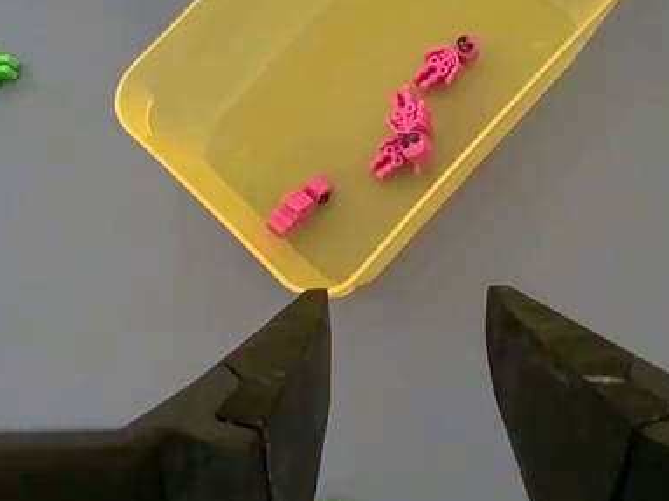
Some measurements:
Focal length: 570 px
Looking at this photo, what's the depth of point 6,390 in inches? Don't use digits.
Eleven inches
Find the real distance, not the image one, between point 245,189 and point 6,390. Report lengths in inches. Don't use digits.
Six inches
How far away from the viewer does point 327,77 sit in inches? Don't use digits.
Eleven inches
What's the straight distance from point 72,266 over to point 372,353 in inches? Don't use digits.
Six inches
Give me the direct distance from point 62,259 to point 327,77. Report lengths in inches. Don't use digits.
Six inches
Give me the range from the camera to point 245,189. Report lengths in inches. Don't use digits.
Eleven inches
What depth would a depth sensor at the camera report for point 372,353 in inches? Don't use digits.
Ten inches
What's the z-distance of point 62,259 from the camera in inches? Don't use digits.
Eleven inches
